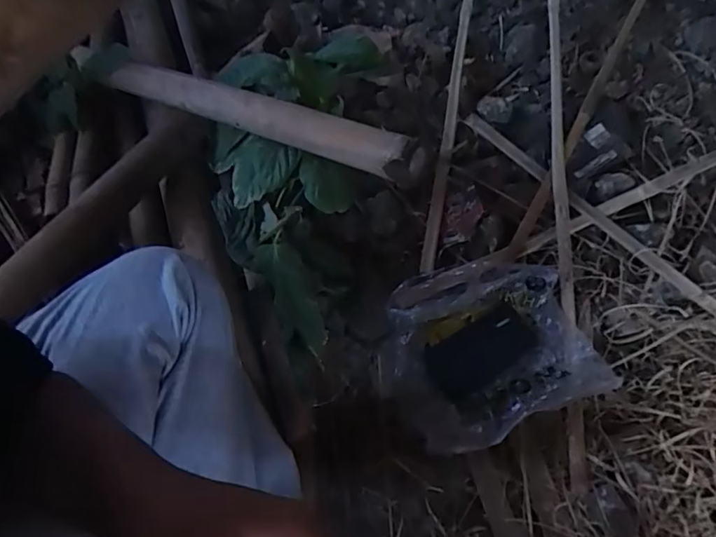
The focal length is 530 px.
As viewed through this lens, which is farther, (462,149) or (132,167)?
(462,149)

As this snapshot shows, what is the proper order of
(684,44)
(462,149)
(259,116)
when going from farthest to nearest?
(684,44)
(462,149)
(259,116)

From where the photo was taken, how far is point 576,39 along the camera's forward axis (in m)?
1.10

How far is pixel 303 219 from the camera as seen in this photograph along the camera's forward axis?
0.74 m

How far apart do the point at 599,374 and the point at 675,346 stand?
163mm

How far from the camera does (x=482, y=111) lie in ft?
3.27

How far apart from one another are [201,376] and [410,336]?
13.62 inches

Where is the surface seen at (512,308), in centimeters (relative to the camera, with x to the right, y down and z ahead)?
(23.5, 6.1, 80.4)

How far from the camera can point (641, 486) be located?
2.247ft

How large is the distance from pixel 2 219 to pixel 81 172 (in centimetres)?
12.9

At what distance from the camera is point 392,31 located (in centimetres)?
111.2

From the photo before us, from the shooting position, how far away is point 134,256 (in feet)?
1.88

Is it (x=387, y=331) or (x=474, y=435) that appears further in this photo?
(x=387, y=331)

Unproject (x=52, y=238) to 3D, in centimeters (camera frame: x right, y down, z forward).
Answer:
(-38.5, -3.8, 66.9)

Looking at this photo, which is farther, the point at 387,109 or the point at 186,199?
the point at 387,109

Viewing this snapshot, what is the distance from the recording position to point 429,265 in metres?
0.85

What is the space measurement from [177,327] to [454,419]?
0.38 meters

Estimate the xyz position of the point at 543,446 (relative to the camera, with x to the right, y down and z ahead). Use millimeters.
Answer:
(249, 238, 712)

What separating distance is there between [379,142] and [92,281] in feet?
1.13

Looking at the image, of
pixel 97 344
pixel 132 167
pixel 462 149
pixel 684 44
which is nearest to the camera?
pixel 97 344

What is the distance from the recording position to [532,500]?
0.67 metres

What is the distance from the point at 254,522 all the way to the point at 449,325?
581mm

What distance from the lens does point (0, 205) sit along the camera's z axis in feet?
2.45
